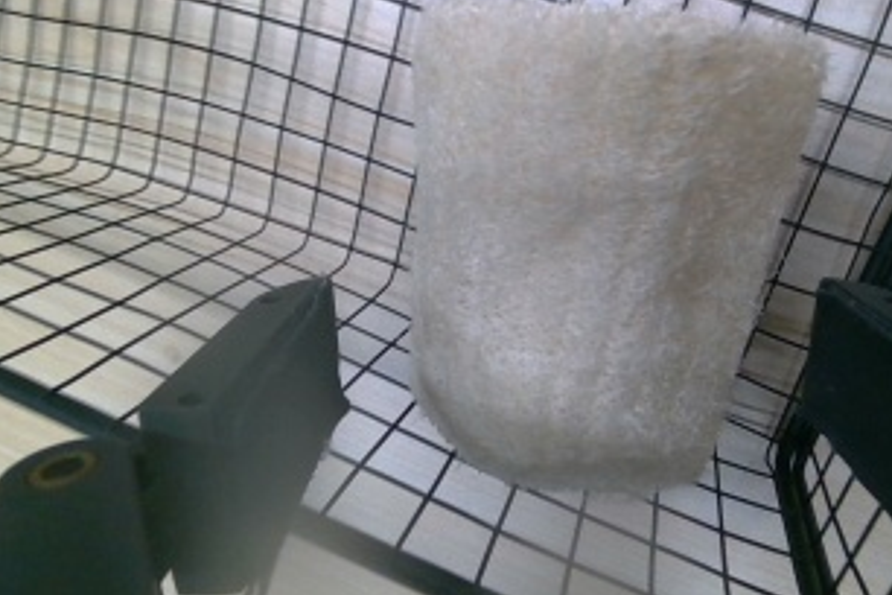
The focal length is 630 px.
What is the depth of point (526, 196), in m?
0.09
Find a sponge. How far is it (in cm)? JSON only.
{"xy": [613, 121], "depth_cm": 8.2}
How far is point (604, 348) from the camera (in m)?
0.09
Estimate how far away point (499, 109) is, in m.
0.09
